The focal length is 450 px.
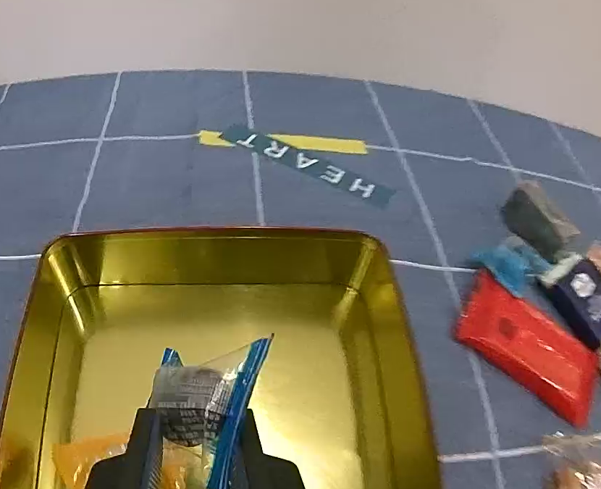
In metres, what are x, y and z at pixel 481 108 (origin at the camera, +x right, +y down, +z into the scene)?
(0.210, -0.156, 0.463)

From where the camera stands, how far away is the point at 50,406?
0.183 metres

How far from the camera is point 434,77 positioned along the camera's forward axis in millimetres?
452

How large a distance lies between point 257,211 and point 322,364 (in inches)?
4.58

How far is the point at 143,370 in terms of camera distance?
212 mm

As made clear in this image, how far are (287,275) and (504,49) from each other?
1.248 ft

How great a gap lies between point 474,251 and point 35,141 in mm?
361

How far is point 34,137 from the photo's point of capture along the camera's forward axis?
12.97 inches

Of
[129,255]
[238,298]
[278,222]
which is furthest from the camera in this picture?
[278,222]

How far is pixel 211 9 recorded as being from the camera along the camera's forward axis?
1.236 ft

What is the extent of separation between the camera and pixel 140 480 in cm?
7.2

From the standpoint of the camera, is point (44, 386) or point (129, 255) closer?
point (44, 386)

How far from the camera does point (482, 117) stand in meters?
0.448

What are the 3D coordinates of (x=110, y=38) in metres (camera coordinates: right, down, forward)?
(-0.172, -0.210, 0.379)

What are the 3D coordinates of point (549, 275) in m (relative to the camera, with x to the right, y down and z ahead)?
(0.186, 0.015, 0.293)

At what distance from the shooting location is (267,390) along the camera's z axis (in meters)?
0.217

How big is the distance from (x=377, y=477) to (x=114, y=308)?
6.60 inches

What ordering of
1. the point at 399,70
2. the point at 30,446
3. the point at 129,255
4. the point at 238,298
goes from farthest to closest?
the point at 399,70
the point at 238,298
the point at 129,255
the point at 30,446

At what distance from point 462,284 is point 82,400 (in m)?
0.244

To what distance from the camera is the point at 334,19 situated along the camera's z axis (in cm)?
39.9

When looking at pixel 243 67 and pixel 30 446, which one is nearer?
pixel 30 446

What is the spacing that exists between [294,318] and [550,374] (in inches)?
6.56

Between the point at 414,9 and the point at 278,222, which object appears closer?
the point at 278,222
